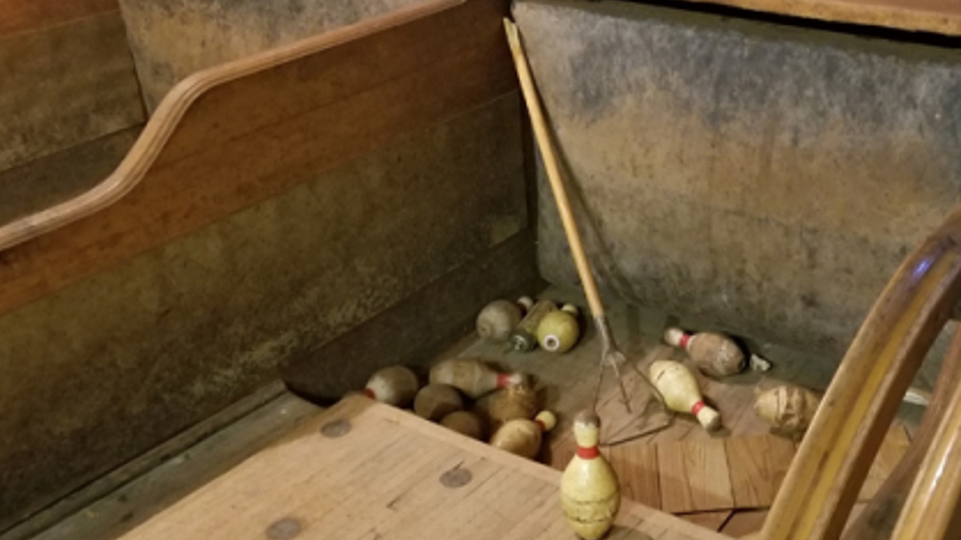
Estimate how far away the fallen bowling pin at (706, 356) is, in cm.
290.2
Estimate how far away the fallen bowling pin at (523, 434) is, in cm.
258.6
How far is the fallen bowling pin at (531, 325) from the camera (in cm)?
306.6
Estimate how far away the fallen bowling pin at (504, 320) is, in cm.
309.4
